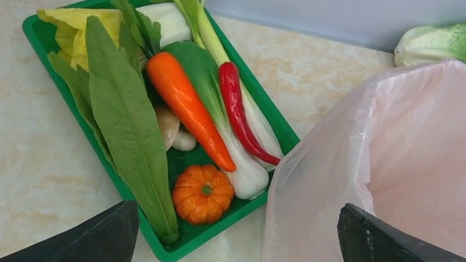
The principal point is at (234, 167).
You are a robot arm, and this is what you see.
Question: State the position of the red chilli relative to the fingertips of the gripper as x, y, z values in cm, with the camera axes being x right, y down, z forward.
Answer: (-0.6, -13.1, 30.8)

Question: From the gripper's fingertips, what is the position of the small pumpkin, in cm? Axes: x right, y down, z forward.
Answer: (-3.8, 0.8, 28.7)

